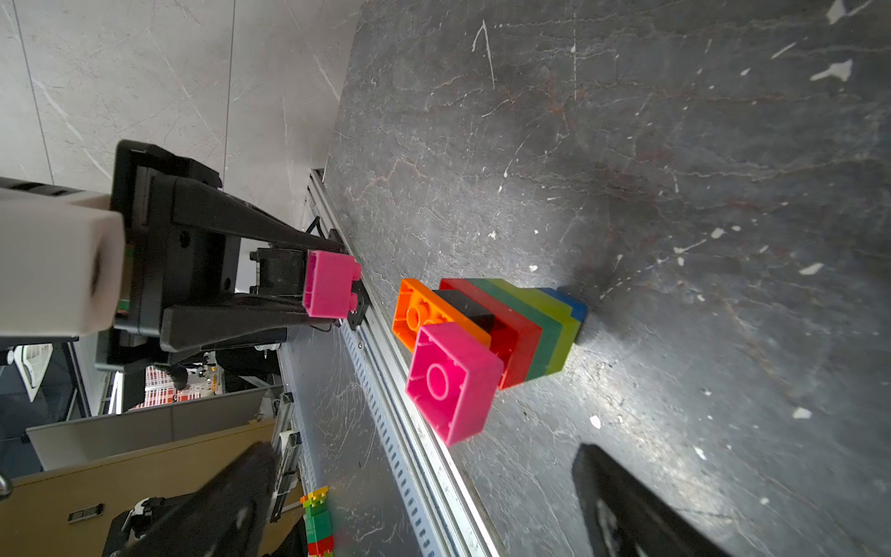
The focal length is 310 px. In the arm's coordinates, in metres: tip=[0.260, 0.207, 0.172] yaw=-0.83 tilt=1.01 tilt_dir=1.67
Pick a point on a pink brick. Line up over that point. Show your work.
Pink brick: pixel (456, 370)
Spot straight below the gripper: (431, 457)
Offset right in the image ≈ -0.016 m (measured parallel to the ground, though from here the point appears right of the landing spot)
Offset up in the image ≈ 0.019 m
Image right, in the arm's axes = (cos(yaw), sin(yaw)) = (cos(-0.83), sin(-0.83)) = (0.675, -0.738)
Image up, in the arm's axes = (-sin(yaw), cos(yaw)) = (0.738, 0.675)
Move = offset right × image right + offset up × image up = -0.016 × (0.675, -0.738) + 0.019 × (0.738, 0.675) = (0.003, 0.025) m
Goal = tip + move = (0.260, 0.207) + (0.003, 0.025) = (0.263, 0.232) m
Length of the move = √(0.003² + 0.025²) = 0.025 m
Lined up before moving (within 0.02 m)? 0.025 ≥ 0.02, so no
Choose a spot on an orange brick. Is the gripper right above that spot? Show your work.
Orange brick: pixel (422, 308)
Spot straight below the gripper: (431, 457)
Offset right in the image ≈ -0.058 m
Offset up in the image ≈ 0.041 m
Image right, in the arm's axes = (cos(yaw), sin(yaw)) = (cos(-0.83), sin(-0.83)) = (0.675, -0.738)
Image up, in the arm's axes = (-sin(yaw), cos(yaw)) = (0.738, 0.675)
Move = offset right × image right + offset up × image up = -0.058 × (0.675, -0.738) + 0.041 × (0.738, 0.675) = (-0.009, 0.070) m
Goal = tip + move = (0.260, 0.207) + (-0.009, 0.070) = (0.251, 0.277) m
Length of the move = √((-0.009)² + 0.070²) = 0.071 m
Lined up (within 0.02 m)? 0.071 ≥ 0.02, so no
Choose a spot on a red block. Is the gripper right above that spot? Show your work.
Red block: pixel (515, 333)
Spot straight below the gripper: (431, 457)
Offset right in the image ≈ -0.023 m (measured parallel to the ground, though from here the point appears right of the landing spot)
Offset up in the image ≈ 0.029 m
Image right, in the arm's axes = (cos(yaw), sin(yaw)) = (cos(-0.83), sin(-0.83)) = (0.675, -0.738)
Image up, in the arm's axes = (-sin(yaw), cos(yaw)) = (0.738, 0.675)
Move = offset right × image right + offset up × image up = -0.023 × (0.675, -0.738) + 0.029 × (0.738, 0.675) = (0.006, 0.037) m
Goal = tip + move = (0.260, 0.207) + (0.006, 0.037) = (0.266, 0.244) m
Length of the move = √(0.006² + 0.037²) = 0.037 m
Lined up (within 0.02 m)? 0.037 ≥ 0.02, so no
